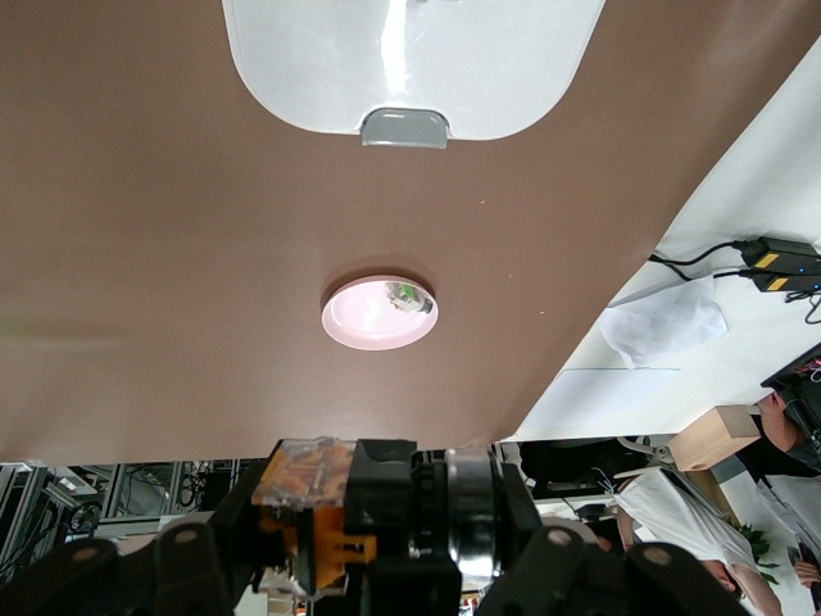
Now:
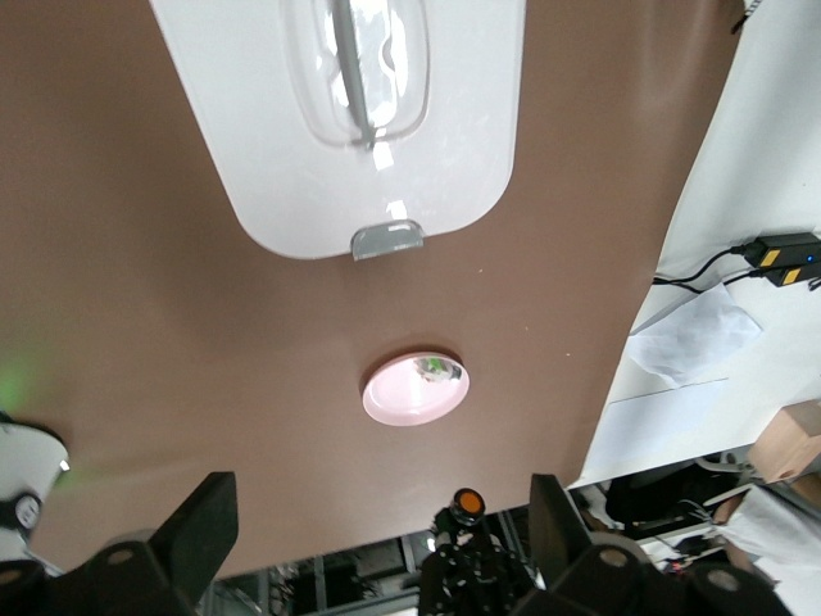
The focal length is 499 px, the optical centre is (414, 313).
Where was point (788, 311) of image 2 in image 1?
[758, 317]
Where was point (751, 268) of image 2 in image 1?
[743, 267]
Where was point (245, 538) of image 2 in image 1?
[165, 429]
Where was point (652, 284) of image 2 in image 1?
[647, 259]
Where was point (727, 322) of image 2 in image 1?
[701, 316]
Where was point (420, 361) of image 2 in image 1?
[393, 285]
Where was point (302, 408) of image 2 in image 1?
[254, 308]
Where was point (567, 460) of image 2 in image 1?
[508, 415]
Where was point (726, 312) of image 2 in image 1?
[704, 305]
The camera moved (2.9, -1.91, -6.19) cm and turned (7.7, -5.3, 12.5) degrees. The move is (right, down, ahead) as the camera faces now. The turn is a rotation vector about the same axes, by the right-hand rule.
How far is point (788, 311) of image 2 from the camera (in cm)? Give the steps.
Same point in image 1: (758, 317)
Lens distortion: small
Without the rotation = (758, 317) rotated by (-7.7, 5.3, -12.5) degrees = (830, 301)
Shift in x = 830 − 788 = 42 px
Pixels from centre = 830 − 414 = 416 px
Depth = (focal length × move right − pixels from centre × move ahead) ÷ shift = (499 × 2.9 − 416 × (-6.19)) ÷ 42 = (1447.1 − (-2575.04)) ÷ 42 = 4022.14 ÷ 42 = 95.8 cm
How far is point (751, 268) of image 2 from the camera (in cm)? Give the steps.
Same point in image 1: (743, 267)
Lens distortion: small
Without the rotation = (743, 267) rotated by (-7.7, 5.3, -12.5) degrees = (796, 254)
Shift in x = 796 − 751 = 45 px
Pixels from centre = 796 − 414 = 382 px
Depth = (focal length × move right − pixels from centre × move ahead) ÷ shift = (499 × 2.9 − 382 × (-6.19)) ÷ 45 = (1447.1 − (-2364.58)) ÷ 45 = 3811.68 ÷ 45 = 84.7 cm
